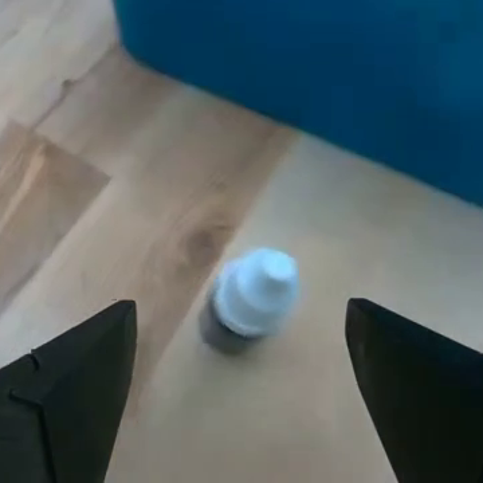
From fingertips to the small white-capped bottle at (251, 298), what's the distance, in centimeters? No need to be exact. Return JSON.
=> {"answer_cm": 2}
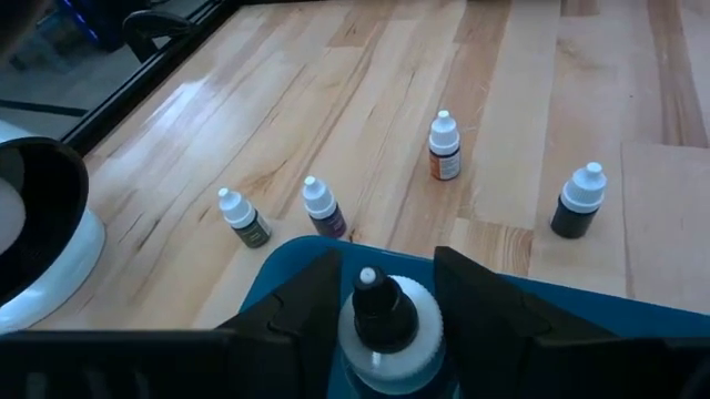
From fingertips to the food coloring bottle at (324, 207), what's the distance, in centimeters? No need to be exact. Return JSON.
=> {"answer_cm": 10}
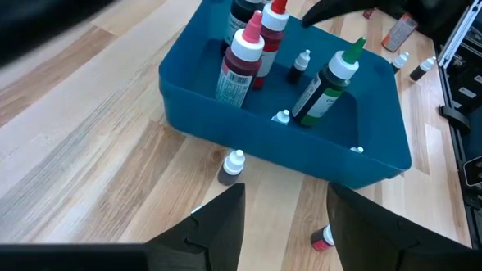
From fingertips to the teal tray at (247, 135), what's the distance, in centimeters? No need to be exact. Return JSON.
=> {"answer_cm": 15}
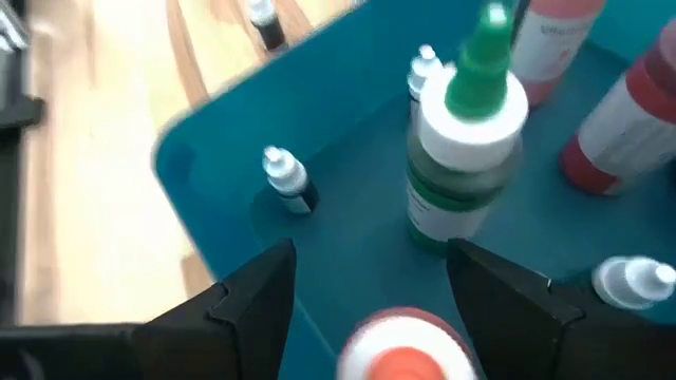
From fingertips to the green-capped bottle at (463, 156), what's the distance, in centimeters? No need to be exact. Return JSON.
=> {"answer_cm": 4}
